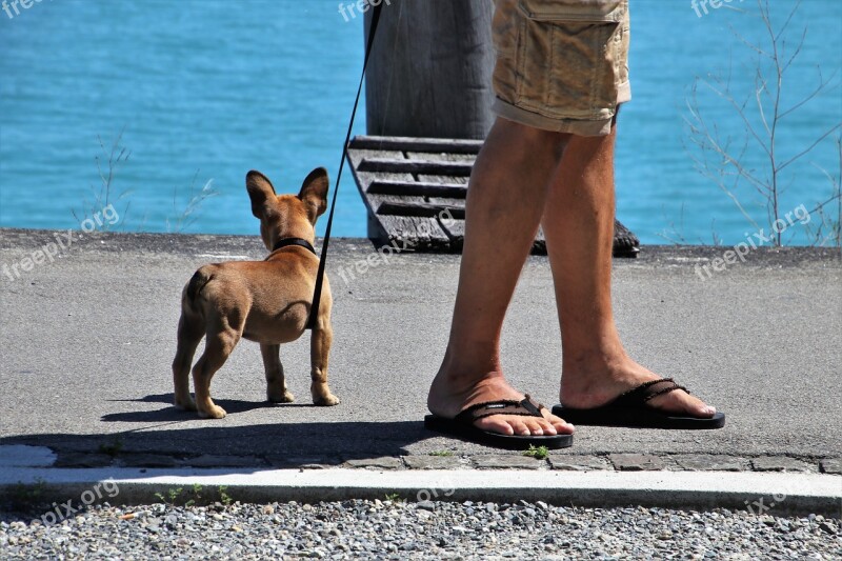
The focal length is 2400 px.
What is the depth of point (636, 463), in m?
5.992
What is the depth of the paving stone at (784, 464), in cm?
605.1
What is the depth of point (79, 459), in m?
5.746
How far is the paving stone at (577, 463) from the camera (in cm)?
595.7
